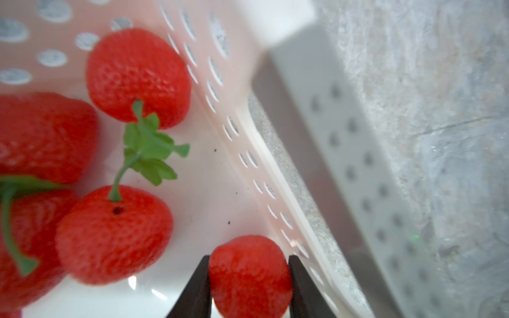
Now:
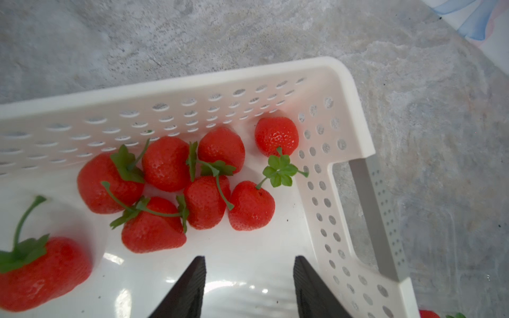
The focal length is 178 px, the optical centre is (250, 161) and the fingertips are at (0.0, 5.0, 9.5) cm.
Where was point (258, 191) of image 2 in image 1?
[112, 207]
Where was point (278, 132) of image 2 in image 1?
[123, 69]
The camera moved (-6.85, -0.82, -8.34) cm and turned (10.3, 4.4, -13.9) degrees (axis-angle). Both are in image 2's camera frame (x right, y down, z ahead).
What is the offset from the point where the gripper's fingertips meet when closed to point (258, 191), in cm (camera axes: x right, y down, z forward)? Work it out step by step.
Match in image 1: (112, 207)
Lens distortion: small
Without the rotation = (112, 207) rotated by (-10.3, -4.4, 13.9) degrees = (69, 206)
Parallax in x = 69 - 258 = -189 px
Pixels from centre = 69 - 250 = -181 px
Depth = (focal length * move right - pixels from centre * move ahead) / parallax = (178 * (-6.85) - (-181) * (-8.34)) / (-189) = (-1219.3 - 1509.54) / (-189) = -2728.84 / (-189) = 14.4 cm
Right of the camera ≈ 0.7 cm
Down from the camera ≈ 2.2 cm
From the fingertips = (right, down, depth) - fingertips = (0.7, 2.2, 14.4) - (0.0, 5.0, 9.5) = (0.7, -2.8, 4.9) cm
Between the fingers? no
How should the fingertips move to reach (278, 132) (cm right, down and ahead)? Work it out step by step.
Match in image 1: (123, 69)
Lens distortion: small
Without the rotation = (123, 69) rotated by (-10.3, -4.4, 13.9) degrees = (136, 75)
Parallax in x = 136 - 278 = -142 px
Pixels from centre = 136 - 250 = -114 px
Depth = (focal length * move right - pixels from centre * move ahead) / parallax = (178 * (-6.85) - (-114) * (-8.34)) / (-142) = (-1219.3 - 950.76) / (-142) = -2170.06 / (-142) = 15.3 cm
Right of the camera = (x - centre x) * depth / focal length = (278 - 250) * 15.3 / 178 = 2.4 cm
Down from the camera = (y - centre y) * depth / focal length = (132 - 161) * 15.3 / 178 = -2.5 cm
From the fingertips = (right, down, depth) - fingertips = (2.4, -2.5, 15.3) - (0.0, 5.0, 9.5) = (2.4, -7.5, 5.8) cm
Between the fingers? no
